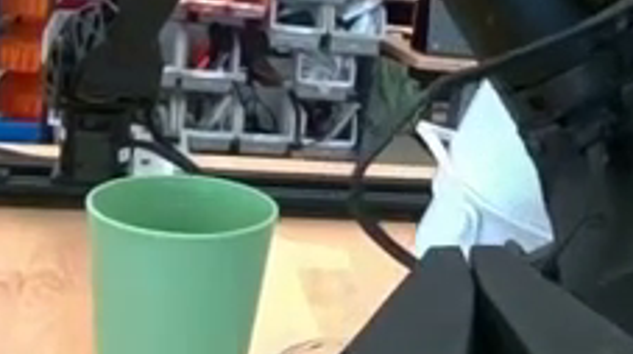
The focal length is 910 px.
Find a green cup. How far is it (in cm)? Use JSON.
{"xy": [188, 341], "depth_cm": 39.5}
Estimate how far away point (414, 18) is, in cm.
238.6
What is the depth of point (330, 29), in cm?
229.4
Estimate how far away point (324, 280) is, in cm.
66.3
